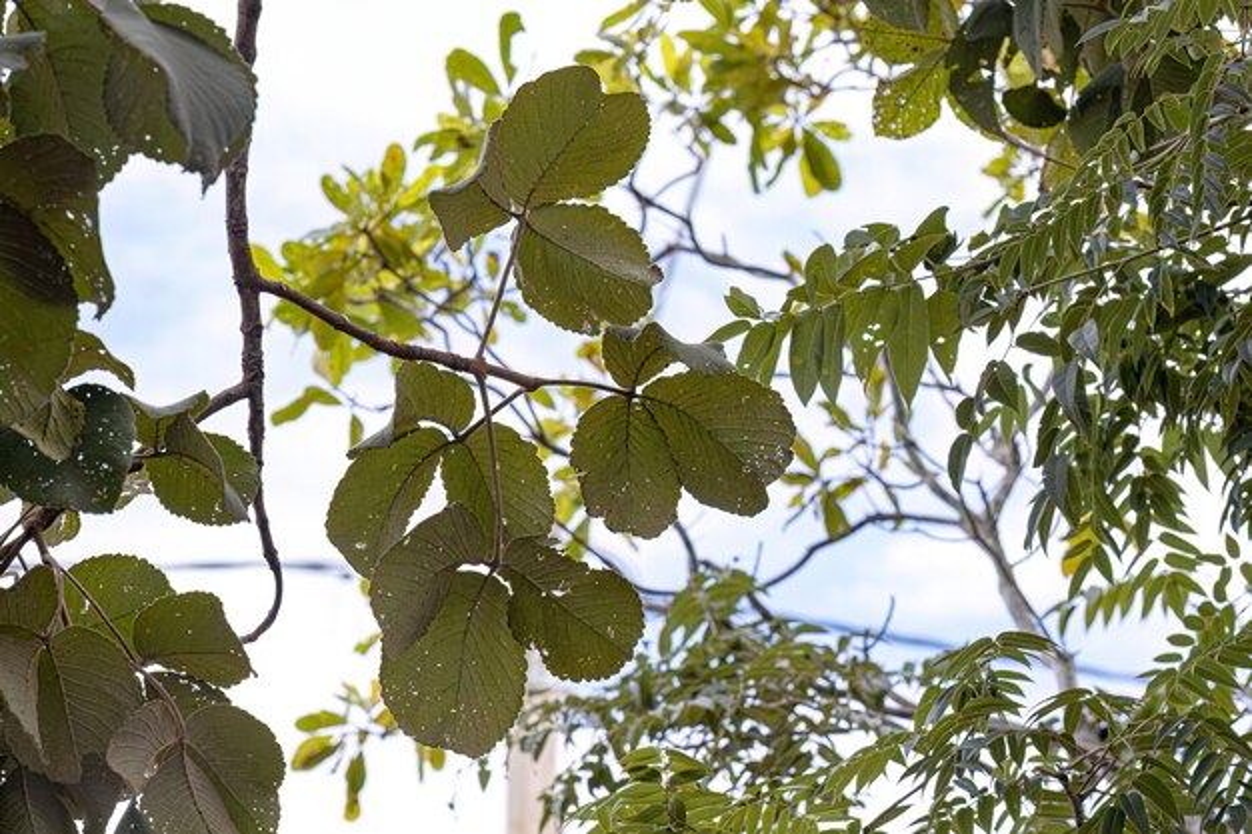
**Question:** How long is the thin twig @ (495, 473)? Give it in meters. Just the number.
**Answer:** 0.1

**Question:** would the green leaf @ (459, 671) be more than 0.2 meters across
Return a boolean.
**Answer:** False

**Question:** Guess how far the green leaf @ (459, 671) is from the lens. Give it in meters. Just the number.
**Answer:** 1.3

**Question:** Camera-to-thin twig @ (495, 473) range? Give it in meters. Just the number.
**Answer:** 1.3

